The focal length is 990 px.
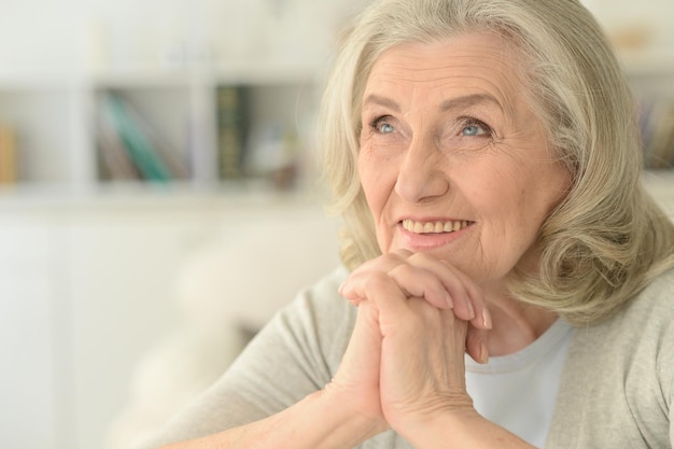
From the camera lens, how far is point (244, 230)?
12.5 ft

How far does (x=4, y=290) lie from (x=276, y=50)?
4.77 ft

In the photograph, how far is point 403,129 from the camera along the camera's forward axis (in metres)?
1.31

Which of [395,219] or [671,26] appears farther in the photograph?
[671,26]

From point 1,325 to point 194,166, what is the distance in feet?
3.24

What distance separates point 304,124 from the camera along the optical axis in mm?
4051

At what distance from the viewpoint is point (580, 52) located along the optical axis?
125cm

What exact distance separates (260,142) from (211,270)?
5.01 feet

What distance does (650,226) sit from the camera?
138 cm

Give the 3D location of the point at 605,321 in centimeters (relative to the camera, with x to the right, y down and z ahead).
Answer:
(36, 13, 134)

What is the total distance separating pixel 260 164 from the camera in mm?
4066

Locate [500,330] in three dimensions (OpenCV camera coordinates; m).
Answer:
(0.23, 0.15, 1.39)

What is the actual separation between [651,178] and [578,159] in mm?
513

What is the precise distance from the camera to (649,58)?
386 cm

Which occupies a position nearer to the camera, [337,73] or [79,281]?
[337,73]

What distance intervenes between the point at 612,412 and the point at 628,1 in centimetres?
302

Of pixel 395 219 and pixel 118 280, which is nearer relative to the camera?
pixel 395 219

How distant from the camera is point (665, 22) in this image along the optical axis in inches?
157

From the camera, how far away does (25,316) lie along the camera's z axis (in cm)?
391

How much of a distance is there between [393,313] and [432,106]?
0.28 m

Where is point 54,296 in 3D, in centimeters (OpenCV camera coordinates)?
(-112, 29, 392)
